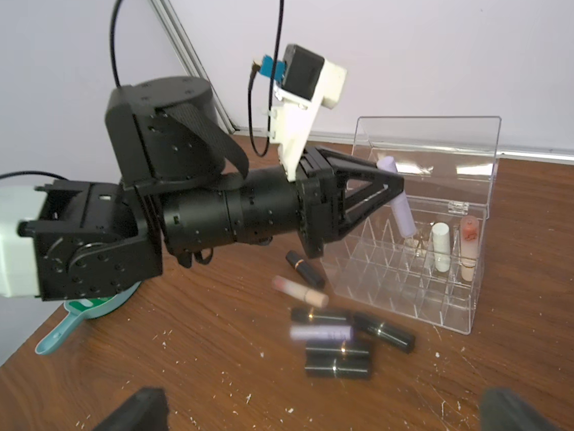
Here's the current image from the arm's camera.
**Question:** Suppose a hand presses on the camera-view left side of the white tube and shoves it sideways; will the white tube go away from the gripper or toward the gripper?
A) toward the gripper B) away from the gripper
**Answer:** B)

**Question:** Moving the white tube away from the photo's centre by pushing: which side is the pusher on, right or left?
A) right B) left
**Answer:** B)

